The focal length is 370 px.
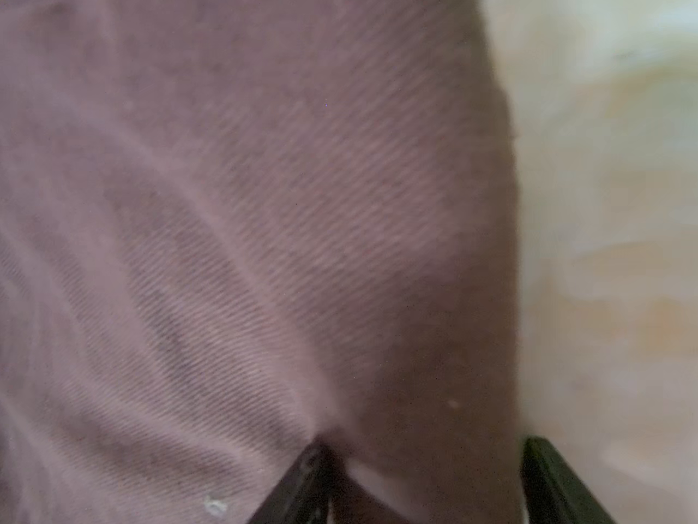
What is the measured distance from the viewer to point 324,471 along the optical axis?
98 mm

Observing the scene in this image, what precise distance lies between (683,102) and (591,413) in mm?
70

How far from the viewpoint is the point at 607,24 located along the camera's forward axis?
7.5 cm

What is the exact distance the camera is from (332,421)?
3.84 inches

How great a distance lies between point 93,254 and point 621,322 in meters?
0.14

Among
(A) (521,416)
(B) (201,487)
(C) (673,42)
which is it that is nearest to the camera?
(C) (673,42)

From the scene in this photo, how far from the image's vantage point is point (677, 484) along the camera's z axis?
7.1cm

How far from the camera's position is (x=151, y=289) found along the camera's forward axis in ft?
0.36

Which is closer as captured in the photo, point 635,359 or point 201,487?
point 635,359

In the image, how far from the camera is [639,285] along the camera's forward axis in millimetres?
74

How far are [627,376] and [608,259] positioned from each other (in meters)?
0.03

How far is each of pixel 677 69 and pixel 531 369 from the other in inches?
2.87

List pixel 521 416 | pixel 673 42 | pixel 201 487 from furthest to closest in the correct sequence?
pixel 201 487 → pixel 521 416 → pixel 673 42

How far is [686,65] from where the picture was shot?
66mm

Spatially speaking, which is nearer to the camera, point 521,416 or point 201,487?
point 521,416

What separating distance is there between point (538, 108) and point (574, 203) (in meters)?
0.02

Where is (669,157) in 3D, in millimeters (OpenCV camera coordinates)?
(70, -22, 69)

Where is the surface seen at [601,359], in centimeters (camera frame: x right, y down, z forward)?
(6.2, 2.2, 8.0)

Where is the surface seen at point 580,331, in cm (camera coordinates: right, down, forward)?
(5.8, 1.6, 8.2)

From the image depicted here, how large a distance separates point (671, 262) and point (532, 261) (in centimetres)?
3.0

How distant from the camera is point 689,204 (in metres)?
0.07

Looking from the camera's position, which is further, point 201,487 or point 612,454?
point 201,487

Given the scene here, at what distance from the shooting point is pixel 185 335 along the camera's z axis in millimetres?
112
